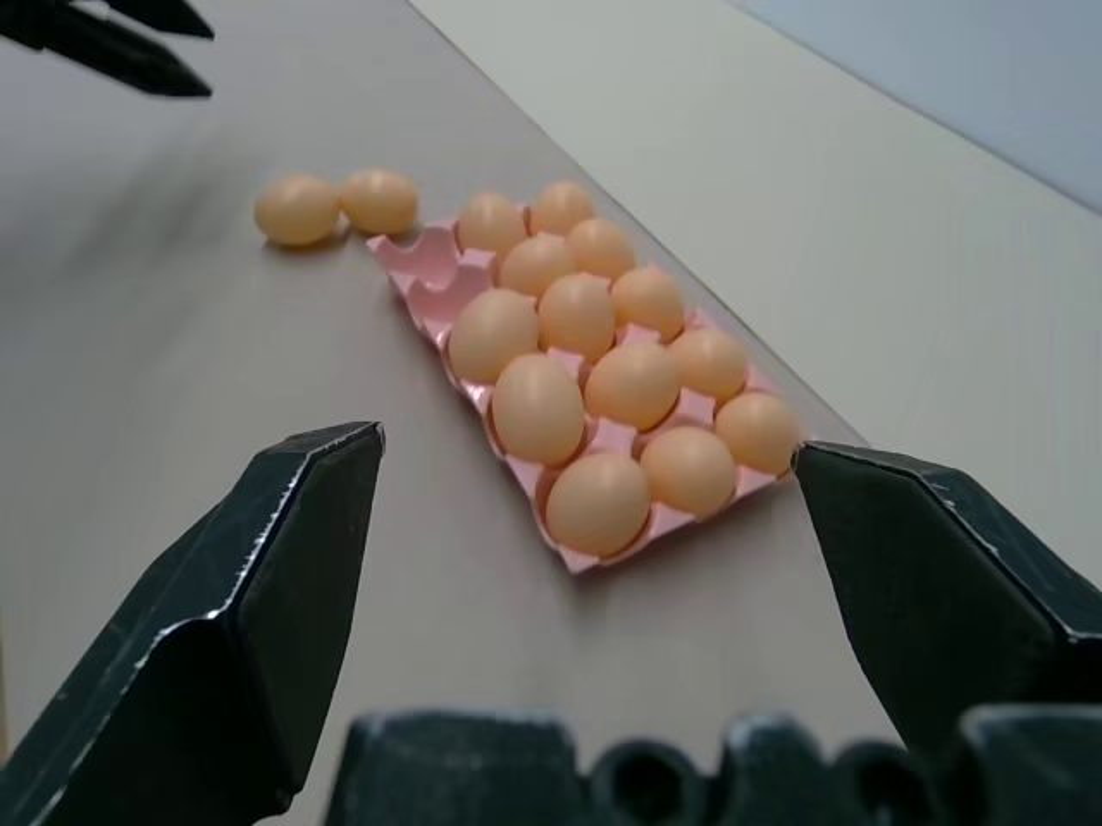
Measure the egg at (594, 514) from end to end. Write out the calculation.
Actual size ≈ 4.0 cm
Opposite edges: (583, 551), (615, 454)
Apparent size = √((615 - 583)² + (551 - 454)²) = 102 px
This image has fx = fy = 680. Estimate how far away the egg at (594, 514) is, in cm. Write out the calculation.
Distance = focal length · actual size / apparent size = 680 · 4.0 / 102 = 26.7 cm
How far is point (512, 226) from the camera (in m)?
0.393
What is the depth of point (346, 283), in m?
0.398
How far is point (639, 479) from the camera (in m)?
0.269
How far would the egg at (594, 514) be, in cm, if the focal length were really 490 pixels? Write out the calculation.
Distance = focal length · actual size / apparent size = 490 · 4.0 / 102 = 19.2 cm
